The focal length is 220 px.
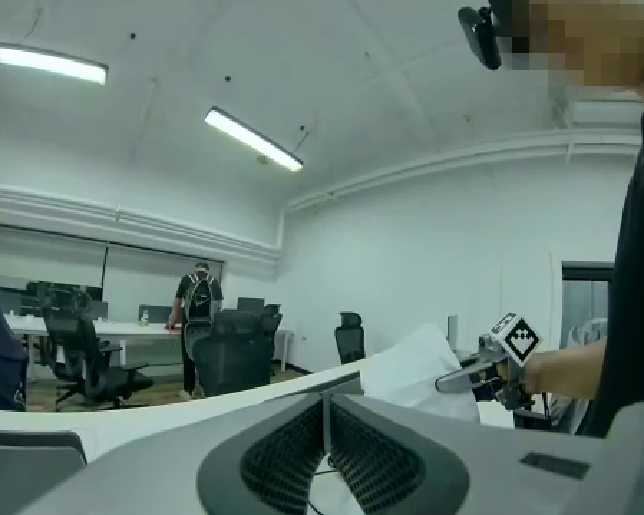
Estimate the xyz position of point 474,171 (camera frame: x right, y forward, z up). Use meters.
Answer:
(1.822, 2.276, 1.098)

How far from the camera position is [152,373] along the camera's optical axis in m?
2.434

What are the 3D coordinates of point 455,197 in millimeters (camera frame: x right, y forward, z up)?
(1596, 2374, 766)

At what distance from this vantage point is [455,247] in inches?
88.82

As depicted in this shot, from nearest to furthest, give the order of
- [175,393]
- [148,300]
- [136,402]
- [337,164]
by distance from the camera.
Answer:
[136,402] < [175,393] < [148,300] < [337,164]

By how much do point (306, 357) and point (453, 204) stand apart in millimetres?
3113

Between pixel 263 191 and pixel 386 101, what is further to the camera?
pixel 263 191

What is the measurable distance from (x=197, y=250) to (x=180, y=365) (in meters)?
1.836

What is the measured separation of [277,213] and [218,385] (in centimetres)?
367.8

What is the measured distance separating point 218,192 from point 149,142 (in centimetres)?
132.5

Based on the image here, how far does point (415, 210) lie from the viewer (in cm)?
268.8

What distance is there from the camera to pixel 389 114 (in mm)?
2400

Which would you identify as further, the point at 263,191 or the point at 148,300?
the point at 263,191

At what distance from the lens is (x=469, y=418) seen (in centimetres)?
29.4

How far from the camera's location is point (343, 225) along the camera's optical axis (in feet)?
11.196

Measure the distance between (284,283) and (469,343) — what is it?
124.16 inches

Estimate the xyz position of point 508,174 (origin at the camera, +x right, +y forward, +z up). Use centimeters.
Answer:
(211.3, 199.8, 102.7)

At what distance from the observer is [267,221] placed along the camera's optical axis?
13.520 ft

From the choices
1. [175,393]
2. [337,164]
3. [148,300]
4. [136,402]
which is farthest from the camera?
[337,164]

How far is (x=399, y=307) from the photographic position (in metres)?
2.529

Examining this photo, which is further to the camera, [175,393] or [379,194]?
[379,194]

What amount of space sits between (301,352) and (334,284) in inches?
51.06

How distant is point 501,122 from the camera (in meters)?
2.027
